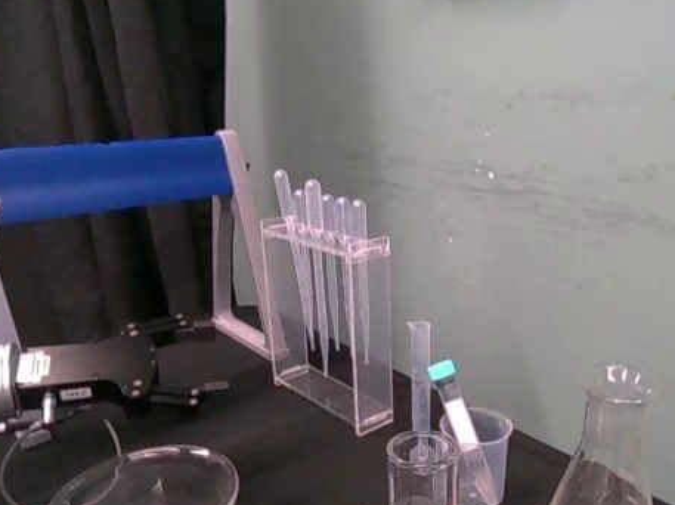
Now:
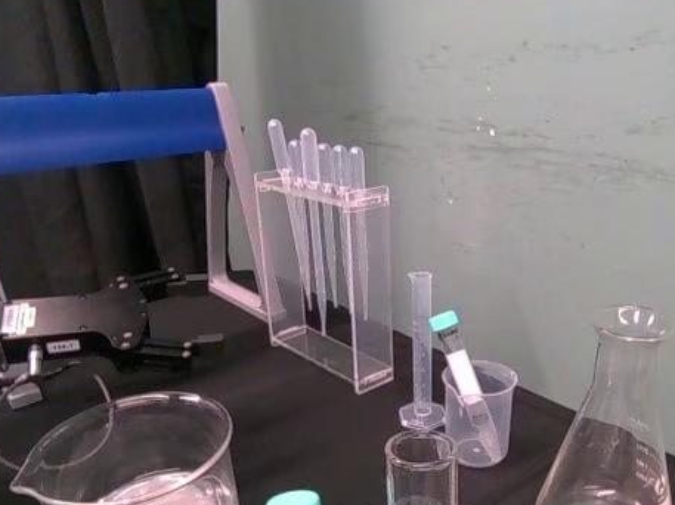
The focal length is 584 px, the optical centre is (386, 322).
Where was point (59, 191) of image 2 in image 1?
[69, 225]
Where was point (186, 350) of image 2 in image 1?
[194, 398]
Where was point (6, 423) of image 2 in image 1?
[17, 464]
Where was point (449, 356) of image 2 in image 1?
[447, 405]
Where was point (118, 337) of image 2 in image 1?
[129, 385]
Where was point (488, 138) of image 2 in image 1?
[487, 180]
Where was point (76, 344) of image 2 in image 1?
[88, 392]
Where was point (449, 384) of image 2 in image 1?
[447, 432]
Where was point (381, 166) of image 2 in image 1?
[383, 203]
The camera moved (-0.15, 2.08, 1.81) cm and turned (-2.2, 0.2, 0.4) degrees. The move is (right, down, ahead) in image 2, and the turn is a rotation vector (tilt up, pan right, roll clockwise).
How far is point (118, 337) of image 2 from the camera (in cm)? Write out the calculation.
Match in image 1: (129, 385)
Lens distortion: small
Without the rotation = (129, 385) rotated by (2.2, -0.2, -0.4) degrees = (128, 364)
Disparity in y = 364 - 337 = 27 px
Pixels from centre = 364 - 322 = 42 px
Depth = (focal length × move down - pixels from centre × move ahead) / disparity = (584 × 2.08 - 42 × 1.81) / 27 = (1214.72 - 76.02) / 27 = 1138.7 / 27 = 42.2 cm
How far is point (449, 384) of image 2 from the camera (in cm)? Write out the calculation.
Match in image 1: (447, 432)
Lens distortion: small
Without the rotation = (447, 432) rotated by (2.2, -0.2, -0.4) degrees = (445, 408)
Disparity in y = 408 - 384 = 24 px
Pixels from centre = 408 - 322 = 86 px
Depth = (focal length × move down - pixels from centre × move ahead) / disparity = (584 × 2.08 - 86 × 1.81) / 24 = (1214.72 - 155.66) / 24 = 1059.06 / 24 = 44.1 cm
